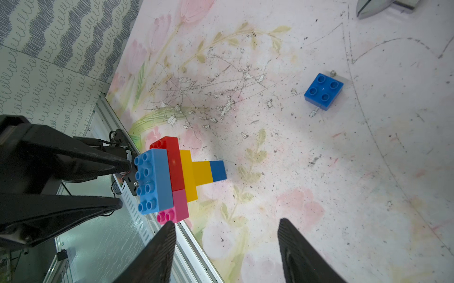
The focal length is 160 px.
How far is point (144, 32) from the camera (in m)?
0.470
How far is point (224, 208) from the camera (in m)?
0.277
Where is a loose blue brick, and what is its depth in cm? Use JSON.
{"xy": [323, 91], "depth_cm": 20.0}
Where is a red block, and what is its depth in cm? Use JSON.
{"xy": [172, 176], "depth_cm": 17.9}
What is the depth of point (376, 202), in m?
0.179
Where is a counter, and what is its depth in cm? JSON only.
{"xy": [319, 171], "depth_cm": 21.0}
